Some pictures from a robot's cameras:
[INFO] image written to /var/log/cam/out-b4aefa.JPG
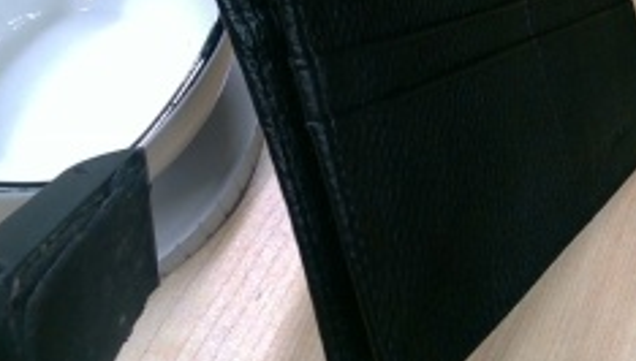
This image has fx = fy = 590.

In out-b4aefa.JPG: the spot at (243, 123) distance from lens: 0.217m
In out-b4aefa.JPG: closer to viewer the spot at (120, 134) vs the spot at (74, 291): The spot at (74, 291)
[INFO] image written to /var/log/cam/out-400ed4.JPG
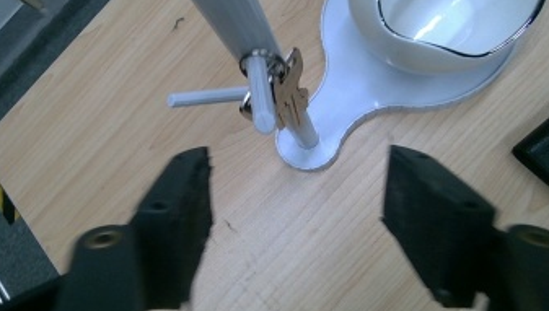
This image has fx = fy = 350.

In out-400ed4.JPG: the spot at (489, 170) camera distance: 0.291m
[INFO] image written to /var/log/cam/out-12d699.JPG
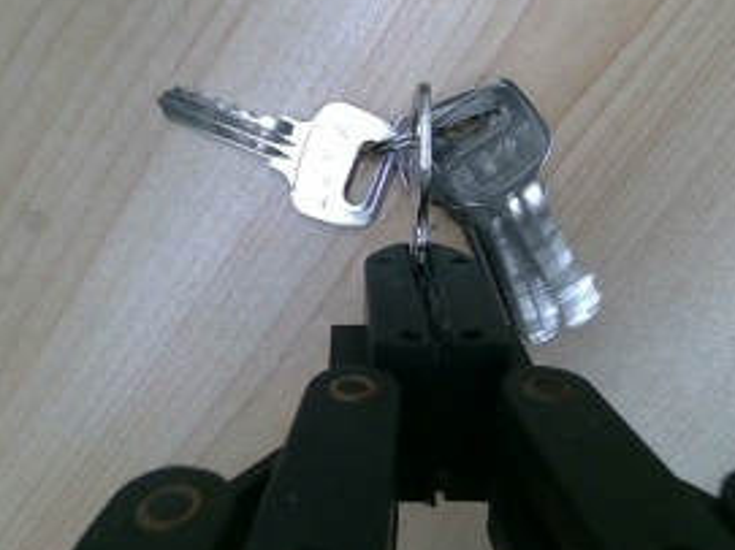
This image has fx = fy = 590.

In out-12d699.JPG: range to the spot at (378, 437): 0.066m
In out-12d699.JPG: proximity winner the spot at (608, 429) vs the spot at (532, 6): The spot at (608, 429)
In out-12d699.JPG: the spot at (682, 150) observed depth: 0.122m
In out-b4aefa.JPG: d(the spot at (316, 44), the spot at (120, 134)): 0.126m
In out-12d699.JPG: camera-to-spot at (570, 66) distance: 0.120m
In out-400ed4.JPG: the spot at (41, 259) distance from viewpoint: 1.060m
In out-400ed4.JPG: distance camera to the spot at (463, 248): 0.074m
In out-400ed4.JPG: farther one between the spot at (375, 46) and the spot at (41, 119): The spot at (41, 119)
